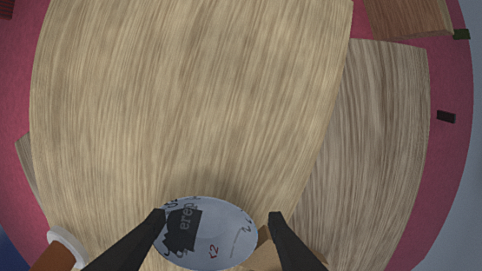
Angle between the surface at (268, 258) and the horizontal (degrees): 0
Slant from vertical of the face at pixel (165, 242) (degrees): 40
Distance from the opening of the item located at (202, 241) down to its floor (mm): 30
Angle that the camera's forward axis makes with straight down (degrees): 15
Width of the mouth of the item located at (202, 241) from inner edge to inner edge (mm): 105
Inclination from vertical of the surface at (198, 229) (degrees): 90
